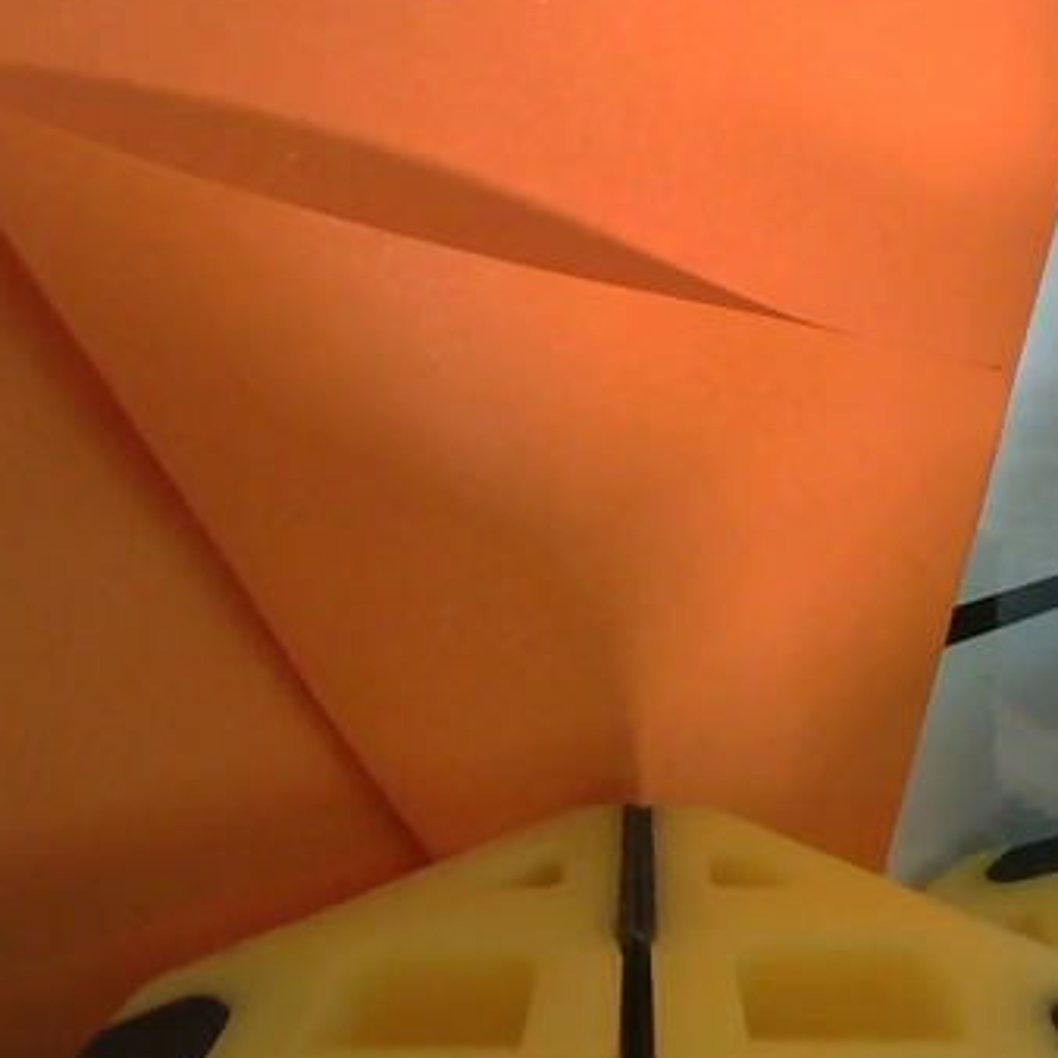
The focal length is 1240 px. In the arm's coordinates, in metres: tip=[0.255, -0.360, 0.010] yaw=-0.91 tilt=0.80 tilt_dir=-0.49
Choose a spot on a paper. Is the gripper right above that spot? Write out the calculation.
Paper: pixel (533, 123)
Spot straight below the gripper: (612, 847)
Gap right in the picture ≈ -0.007 m
Gap up in the picture ≈ 0.055 m
Picture right, in the arm's axes = (cos(yaw), sin(yaw)) = (cos(-0.91), sin(-0.91)) = (0.614, -0.790)
Picture up, in the arm's axes = (-sin(yaw), cos(yaw)) = (0.790, 0.614)
Move = gap right × picture right + gap up × picture up = -0.007 × (0.614, -0.790) + 0.055 × (0.790, 0.614) = (0.039, 0.039) m
Goal = tip + move = (0.255, -0.360) + (0.039, 0.039) = (0.294, -0.321) m
Length of the move = √(0.039² + 0.039²) = 0.055 m
Lined up (within 0.02 m)? 0.055 ≥ 0.02, so no
